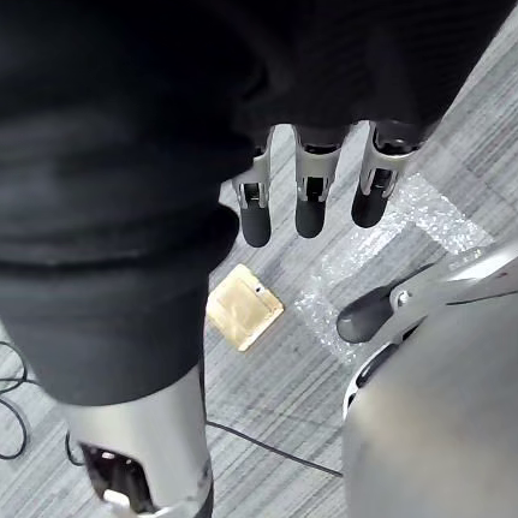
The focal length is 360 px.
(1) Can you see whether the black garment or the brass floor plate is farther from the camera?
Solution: The brass floor plate.
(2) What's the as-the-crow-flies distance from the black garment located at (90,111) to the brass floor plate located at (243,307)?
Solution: 60.1 cm.
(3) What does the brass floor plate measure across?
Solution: 11.3 cm.
